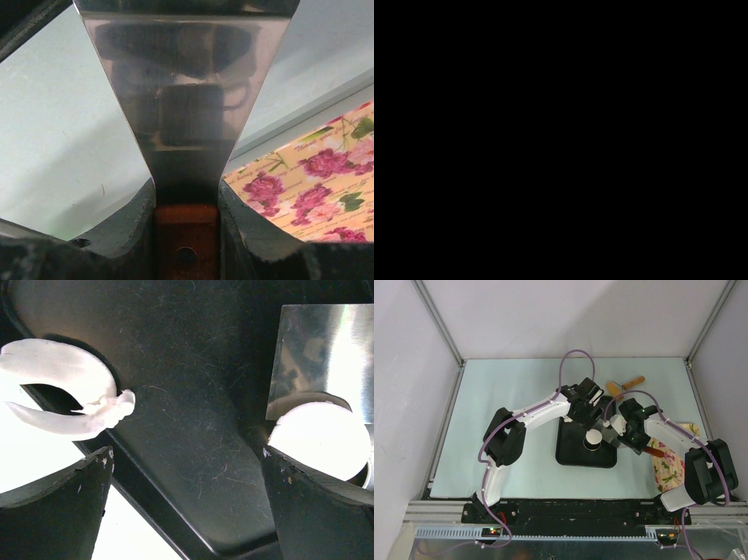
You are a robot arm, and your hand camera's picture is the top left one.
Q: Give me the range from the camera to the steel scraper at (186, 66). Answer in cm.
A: 8.0 centimetres
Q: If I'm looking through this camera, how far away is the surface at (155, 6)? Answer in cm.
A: 7.0 centimetres
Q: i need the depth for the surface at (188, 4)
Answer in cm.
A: 7.0 centimetres
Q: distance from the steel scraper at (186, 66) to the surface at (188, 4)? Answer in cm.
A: 1.5 centimetres
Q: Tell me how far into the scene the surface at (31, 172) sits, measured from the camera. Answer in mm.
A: 207 millimetres
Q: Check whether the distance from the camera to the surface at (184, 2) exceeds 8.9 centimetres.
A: No
